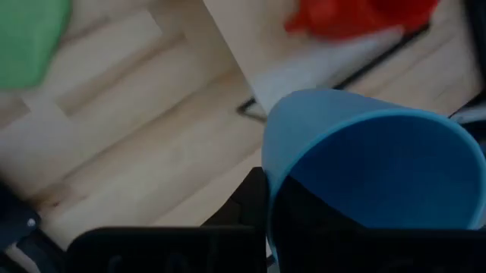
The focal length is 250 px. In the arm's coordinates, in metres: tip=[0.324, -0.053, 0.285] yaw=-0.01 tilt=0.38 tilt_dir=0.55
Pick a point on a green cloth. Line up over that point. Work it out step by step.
Green cloth: at (34, 19)
Spot straight below the gripper: (192, 125)
Error right in the picture ~ -0.186 m
Error up in the picture ~ 0.138 m
Picture right, in the arm's axes = (cos(yaw), sin(yaw)) = (cos(-0.01), sin(-0.01)) = (1.000, -0.010)
Picture up, in the arm's axes = (-sin(yaw), cos(yaw)) = (0.010, 1.000)
Move = error right * picture right + error up * picture up = -0.186 * (1.000, -0.010) + 0.138 * (0.010, 1.000) = (-0.185, 0.140) m
New position = tip + move = (0.324, -0.053) + (-0.185, 0.140) = (0.139, 0.087) m
Length of the move = sqrt((-0.185)**2 + 0.140**2) = 0.232 m
Already lined up (within 0.02 m)? 0.232 >= 0.02, so no
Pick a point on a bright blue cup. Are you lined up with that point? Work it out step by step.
Bright blue cup: at (380, 156)
Spot straight below the gripper: (192, 125)
Error right in the picture ~ 0.071 m
Error up in the picture ~ 0.005 m, ignoring height (the point only appears below the landing spot because of the viewpoint)
Picture right, in the arm's axes = (cos(yaw), sin(yaw)) = (cos(-0.01), sin(-0.01)) = (1.000, -0.010)
Picture up, in the arm's axes = (-sin(yaw), cos(yaw)) = (0.010, 1.000)
Move = error right * picture right + error up * picture up = 0.071 * (1.000, -0.010) + 0.005 * (0.010, 1.000) = (0.071, 0.004) m
New position = tip + move = (0.324, -0.053) + (0.071, 0.004) = (0.395, -0.049) m
Length of the move = sqrt(0.071**2 + 0.004**2) = 0.071 m
Lined up (within 0.02 m)? 0.071 >= 0.02, so no
